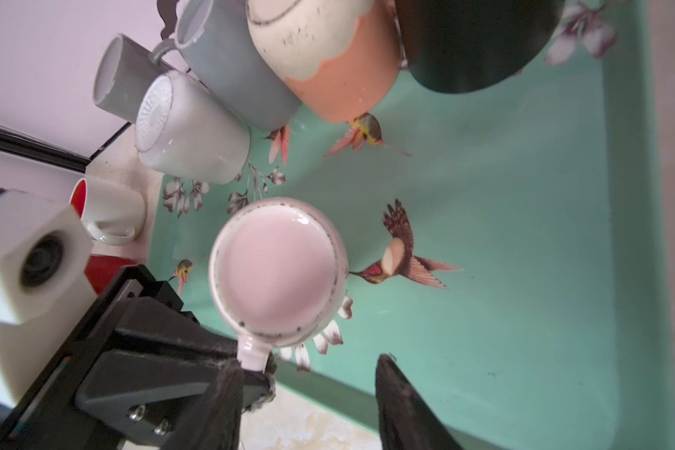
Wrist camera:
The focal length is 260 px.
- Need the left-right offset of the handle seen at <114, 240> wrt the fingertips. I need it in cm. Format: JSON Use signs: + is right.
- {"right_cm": -28.7}
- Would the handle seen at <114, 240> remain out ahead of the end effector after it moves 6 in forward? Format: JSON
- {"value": true}
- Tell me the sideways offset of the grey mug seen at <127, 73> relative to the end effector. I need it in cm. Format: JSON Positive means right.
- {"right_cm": -18.8}
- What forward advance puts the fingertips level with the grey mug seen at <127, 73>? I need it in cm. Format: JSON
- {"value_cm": 23.9}
